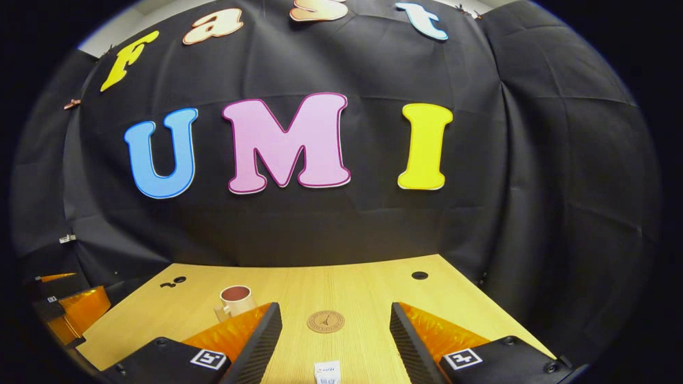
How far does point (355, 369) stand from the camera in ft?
0.898

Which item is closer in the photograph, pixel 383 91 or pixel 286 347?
pixel 286 347

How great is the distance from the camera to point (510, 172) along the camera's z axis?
652 mm

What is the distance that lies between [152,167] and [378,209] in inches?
31.01

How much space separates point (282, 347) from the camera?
33.7 centimetres

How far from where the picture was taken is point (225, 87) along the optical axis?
527mm

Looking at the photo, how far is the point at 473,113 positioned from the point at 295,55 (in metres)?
0.627

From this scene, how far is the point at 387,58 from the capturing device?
0.577 meters

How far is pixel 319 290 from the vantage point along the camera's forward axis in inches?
23.16

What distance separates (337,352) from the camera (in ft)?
1.078

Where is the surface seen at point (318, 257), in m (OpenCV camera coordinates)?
(-0.079, 0.255, 0.731)

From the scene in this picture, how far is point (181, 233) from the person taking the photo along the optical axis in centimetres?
65.5

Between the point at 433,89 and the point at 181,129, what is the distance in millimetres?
813

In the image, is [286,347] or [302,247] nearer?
[286,347]

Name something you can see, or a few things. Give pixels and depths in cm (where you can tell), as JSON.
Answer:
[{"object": "small white toothpaste tube", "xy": [326, 381]}, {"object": "cup", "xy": [236, 301], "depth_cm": 37.5}, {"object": "brown coaster", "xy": [326, 322], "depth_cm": 43.3}]

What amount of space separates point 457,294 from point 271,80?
869 millimetres

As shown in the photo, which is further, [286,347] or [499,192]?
[499,192]

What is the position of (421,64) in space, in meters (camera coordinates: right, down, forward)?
(0.269, -0.493, 0.592)
